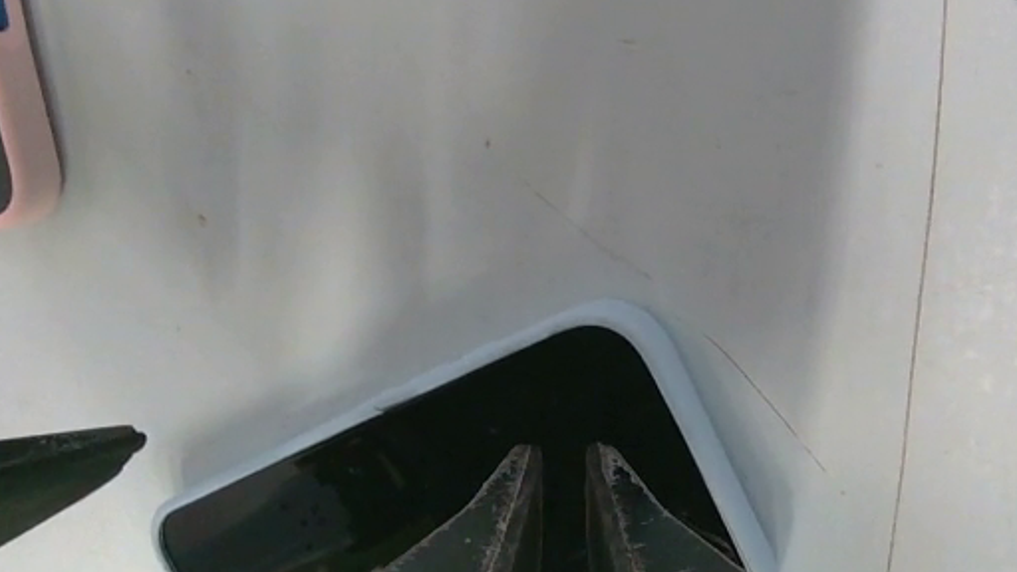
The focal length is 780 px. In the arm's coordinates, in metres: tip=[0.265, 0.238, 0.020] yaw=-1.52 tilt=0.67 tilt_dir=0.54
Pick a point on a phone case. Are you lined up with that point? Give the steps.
Phone case: at (12, 122)
Going straight down, the gripper lands at: (572, 442)
Error right in the picture ≈ -0.136 m
Error up in the picture ≈ 0.061 m
Picture right, in the arm's axes = (cos(yaw), sin(yaw)) = (cos(-1.52), sin(-1.52)) = (0.051, -0.999)
Picture up, in the arm's axes = (-sin(yaw), cos(yaw)) = (0.999, 0.051)
Move = error right × picture right + error up × picture up = -0.136 × (0.051, -0.999) + 0.061 × (0.999, 0.051) = (0.054, 0.139) m
Target = tip + move = (0.265, 0.238) + (0.054, 0.139) = (0.319, 0.377) m
Distance to move = √(0.054² + 0.139²) = 0.149 m
Lined up (within 0.02 m)? 0.149 ≥ 0.02, so no
